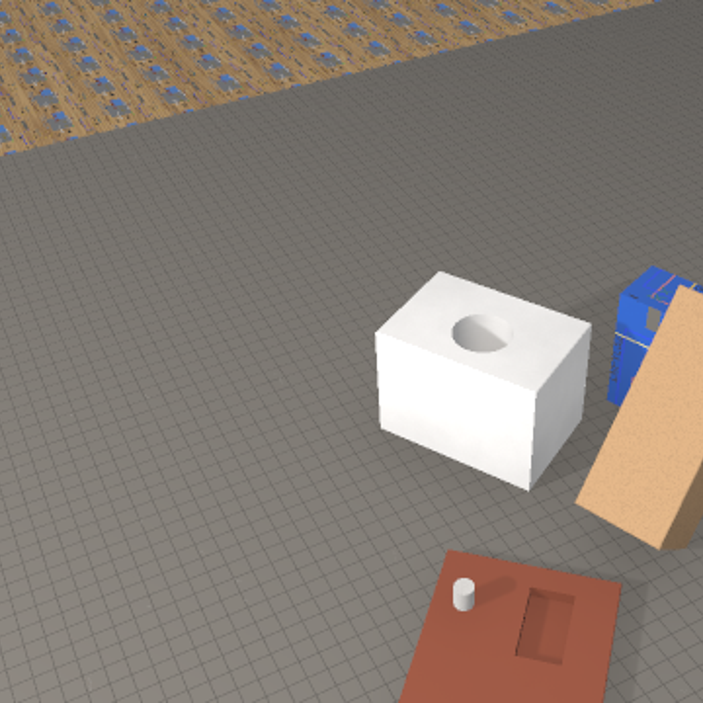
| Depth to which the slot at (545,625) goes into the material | 0.6 centimeters |
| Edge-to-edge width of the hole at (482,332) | 3.2 centimeters |
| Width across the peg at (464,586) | 1.0 centimeters |
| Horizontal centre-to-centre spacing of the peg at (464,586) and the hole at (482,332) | 12.6 centimeters |
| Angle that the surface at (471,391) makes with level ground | 90 deg |
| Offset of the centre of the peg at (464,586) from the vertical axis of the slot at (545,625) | 3.9 centimeters |
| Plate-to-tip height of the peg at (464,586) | 1.2 centimeters |
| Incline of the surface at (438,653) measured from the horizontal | 0 deg |
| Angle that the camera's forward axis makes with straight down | 51 deg |
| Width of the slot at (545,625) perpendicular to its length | 2.1 centimeters |
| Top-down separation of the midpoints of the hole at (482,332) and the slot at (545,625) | 14.0 centimeters |
